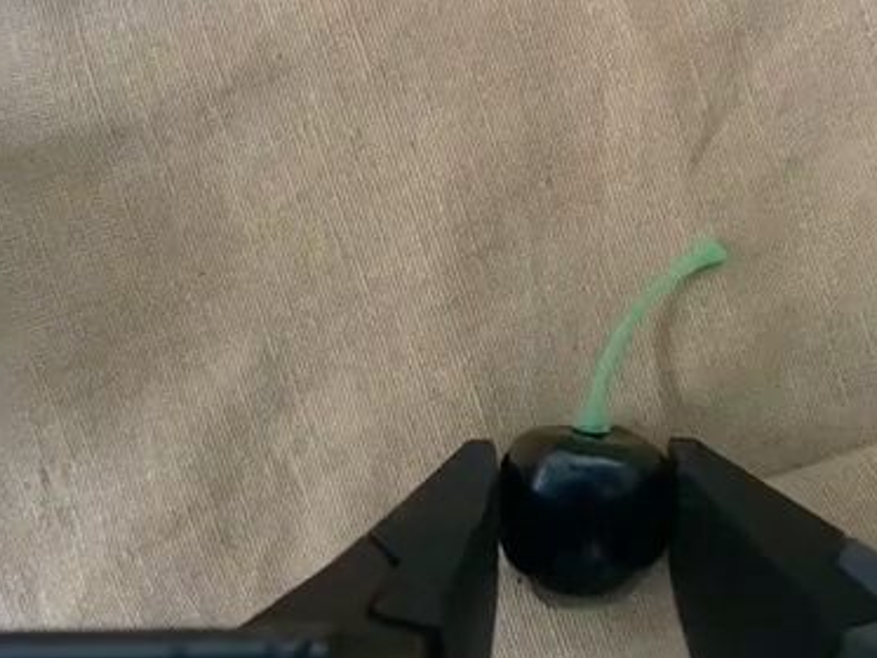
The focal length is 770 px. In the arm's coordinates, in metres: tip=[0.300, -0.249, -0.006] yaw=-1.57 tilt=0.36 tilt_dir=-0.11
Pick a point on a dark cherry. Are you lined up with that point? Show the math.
Dark cherry: at (586, 513)
Where the gripper would land: (594, 480)
Offset right in the picture ~ -0.002 m
Offset up in the picture ~ -0.002 m
Picture right, in the arm's axes = (cos(yaw), sin(yaw)) = (cos(-1.57), sin(-1.57)) = (0.001, -1.000)
Picture up, in the arm's axes = (-sin(yaw), cos(yaw)) = (1.000, 0.001)
Move = offset right * picture right + offset up * picture up = -0.002 * (0.001, -1.000) + (-0.002) * (1.000, 0.001) = (-0.002, 0.002) m
New position = tip + move = (0.300, -0.249) + (-0.002, 0.002) = (0.298, -0.247) m
Length of the move = sqrt((-0.002)**2 + 0.002**2) = 0.003 m
Lined up (within 0.02 m)? 0.003 < 0.02, so yes
